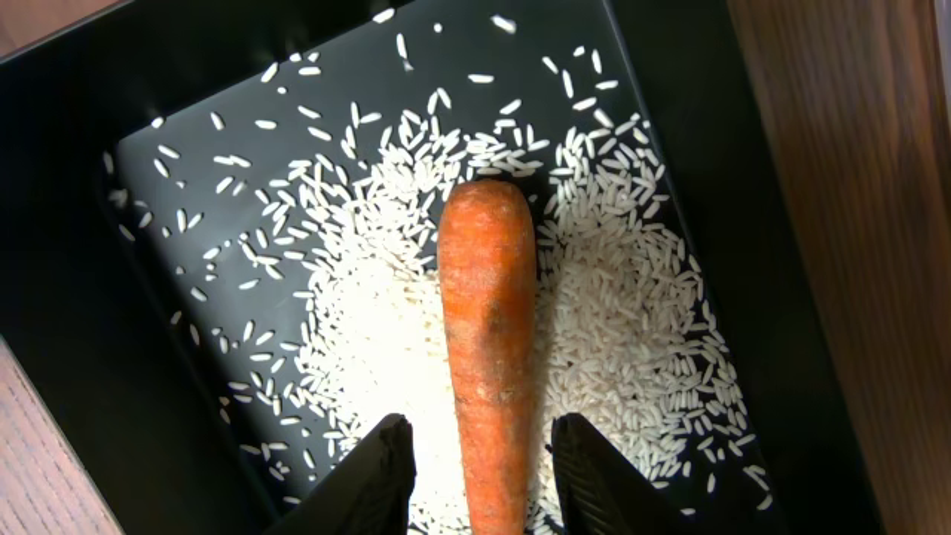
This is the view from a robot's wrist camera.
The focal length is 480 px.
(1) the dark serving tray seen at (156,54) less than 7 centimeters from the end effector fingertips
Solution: No.
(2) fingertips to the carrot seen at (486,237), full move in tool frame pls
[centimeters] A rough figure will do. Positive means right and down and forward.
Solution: [0, -3, 4]
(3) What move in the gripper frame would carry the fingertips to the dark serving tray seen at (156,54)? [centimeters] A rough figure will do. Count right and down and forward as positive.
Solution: [-8, -7, 6]
